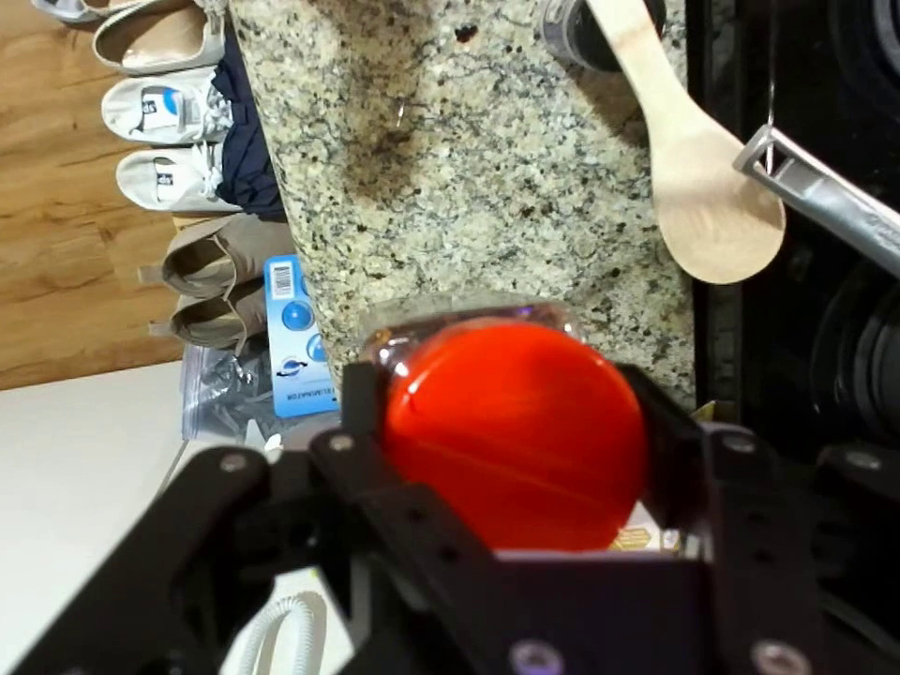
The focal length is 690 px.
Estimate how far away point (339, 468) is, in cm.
11.6
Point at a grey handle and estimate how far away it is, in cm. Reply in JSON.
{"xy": [814, 190], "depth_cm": 30.7}
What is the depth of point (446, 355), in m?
0.14
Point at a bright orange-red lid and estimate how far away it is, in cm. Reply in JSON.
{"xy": [514, 429], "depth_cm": 13.9}
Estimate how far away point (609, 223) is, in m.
0.49
